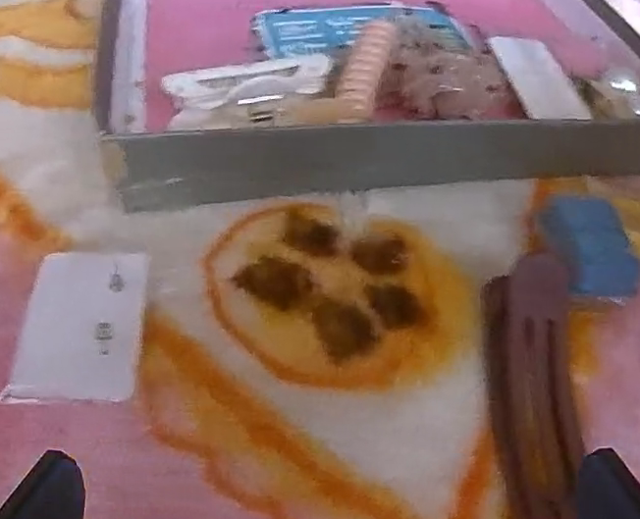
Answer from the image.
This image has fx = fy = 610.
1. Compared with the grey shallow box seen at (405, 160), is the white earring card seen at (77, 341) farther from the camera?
nope
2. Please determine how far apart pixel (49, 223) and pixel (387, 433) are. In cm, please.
approx. 15.7 centimeters
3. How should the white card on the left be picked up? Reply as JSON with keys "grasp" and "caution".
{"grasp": "pinch it lightly by an edge, away from the small metallic pieces", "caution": "it is thin and lies flat on soft cloth, so avoid bending it or snagging the fabric"}
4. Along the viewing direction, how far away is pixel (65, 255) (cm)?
approx. 20.6 centimeters
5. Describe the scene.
A shallow grey box with a pink inside holds a jumble of small items and sits on a soft cloth patterned in orange, white and pink. In front of it, a white card with small metallic pieces lies on the left, and a brownish-mauve clip-like item and a blue block-like item lie on the right. Two dark gripper tips show at the bottom corners.
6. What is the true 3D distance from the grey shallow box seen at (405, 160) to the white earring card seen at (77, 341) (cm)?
approx. 14.8 centimeters
